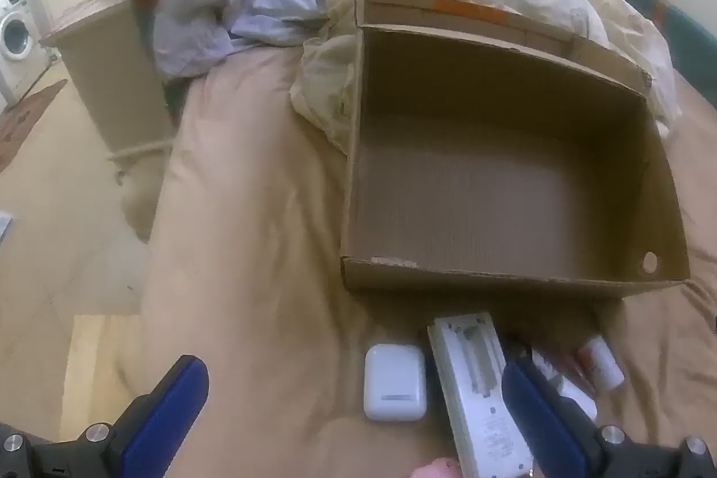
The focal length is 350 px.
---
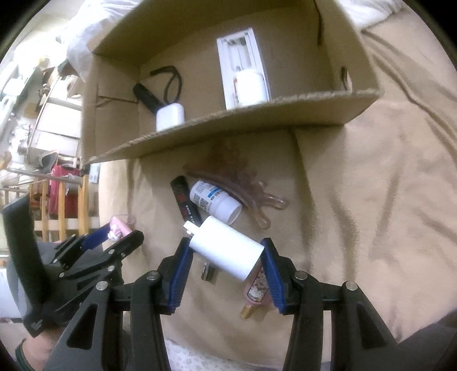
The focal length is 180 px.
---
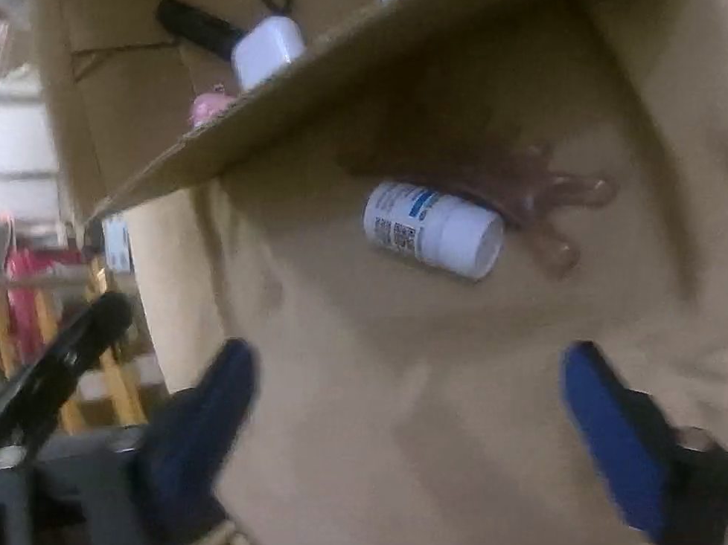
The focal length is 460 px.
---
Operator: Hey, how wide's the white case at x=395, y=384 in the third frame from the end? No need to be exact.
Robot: My estimate is 4 cm.
